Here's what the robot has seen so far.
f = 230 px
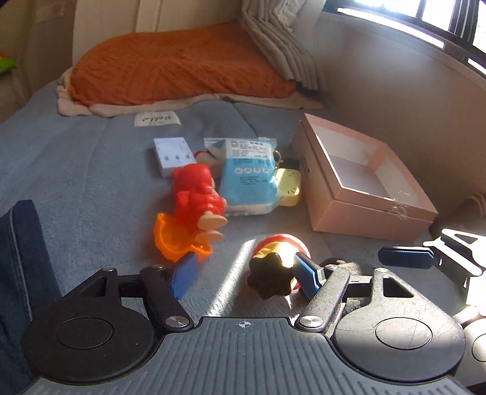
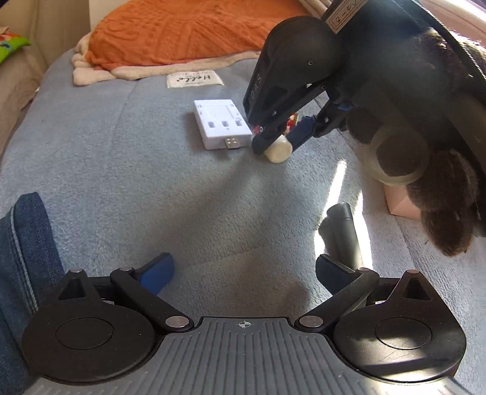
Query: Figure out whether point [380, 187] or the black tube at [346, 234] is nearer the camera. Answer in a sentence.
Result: The nearer one is the black tube at [346, 234].
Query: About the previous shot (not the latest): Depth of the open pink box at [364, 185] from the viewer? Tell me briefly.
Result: Somewhere near 36.4 centimetres.
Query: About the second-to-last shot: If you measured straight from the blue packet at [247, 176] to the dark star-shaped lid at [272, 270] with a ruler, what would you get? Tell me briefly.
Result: Best guess: 12.3 centimetres.
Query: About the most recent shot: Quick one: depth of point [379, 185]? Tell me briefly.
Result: Around 22.5 centimetres.
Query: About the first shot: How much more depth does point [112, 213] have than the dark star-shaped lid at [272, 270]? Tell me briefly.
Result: Something like 6.7 centimetres.
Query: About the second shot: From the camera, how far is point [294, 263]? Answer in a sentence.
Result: Point [294, 263] sits about 16.3 centimetres away.
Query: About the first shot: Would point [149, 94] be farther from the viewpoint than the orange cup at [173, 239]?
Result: yes
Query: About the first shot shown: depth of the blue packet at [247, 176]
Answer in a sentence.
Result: The blue packet at [247, 176] sits about 24.4 centimetres away.
